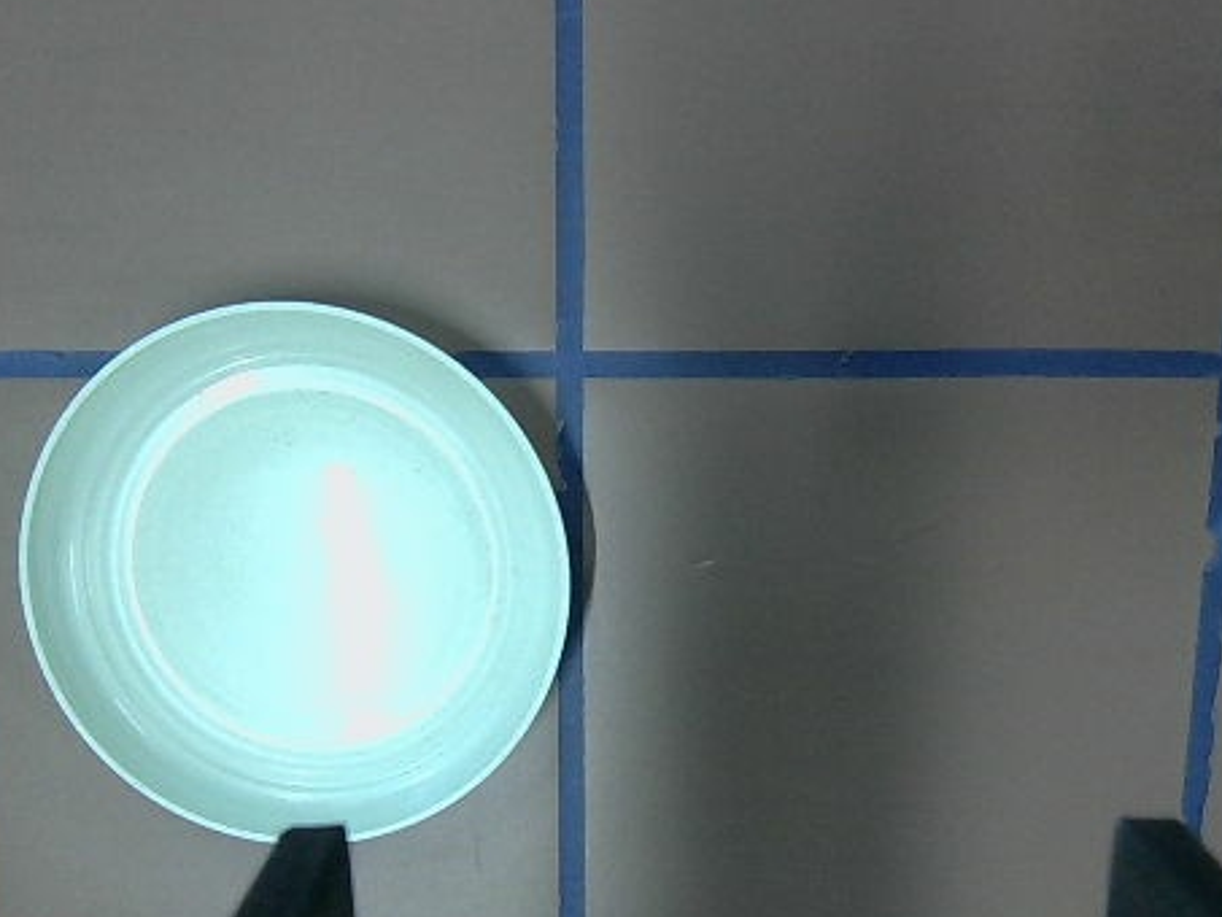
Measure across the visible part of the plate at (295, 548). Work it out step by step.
Real size ≈ 19.7 cm
Edges: (20, 570), (567, 570)
Size in pixels = 567 − 20 = 547 px
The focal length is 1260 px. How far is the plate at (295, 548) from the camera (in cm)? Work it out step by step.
Distance = focal length × real size / size in pixels = 1260 × 19.7 / 547 = 45.4 cm
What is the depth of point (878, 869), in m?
0.491
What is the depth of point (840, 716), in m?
0.480
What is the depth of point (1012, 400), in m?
0.457
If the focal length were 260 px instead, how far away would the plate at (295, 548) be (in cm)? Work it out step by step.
Distance = focal length × real size / size in pixels = 260 × 19.7 / 547 = 9.4 cm
